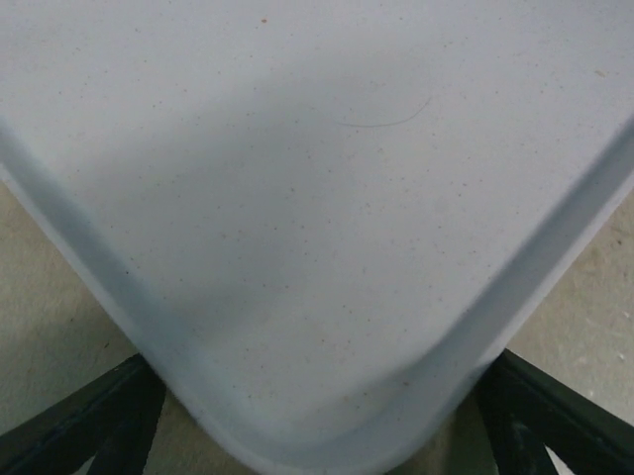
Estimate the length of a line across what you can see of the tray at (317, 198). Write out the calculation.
True span ≈ 15.9 cm
Opposite edges: (48, 237), (592, 237)
Span in the image = 592 - 48 = 544 px
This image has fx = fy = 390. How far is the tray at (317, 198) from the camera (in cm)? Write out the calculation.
Distance from the camera = focal length * true span / span in the image = 390 * 15.9 / 544 = 11.4 cm
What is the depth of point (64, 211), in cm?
11.6
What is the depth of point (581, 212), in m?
0.113
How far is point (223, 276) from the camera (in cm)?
10.8
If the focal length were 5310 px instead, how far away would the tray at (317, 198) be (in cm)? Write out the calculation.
Distance from the camera = focal length * true span / span in the image = 5310 * 15.9 / 544 = 155.2 cm
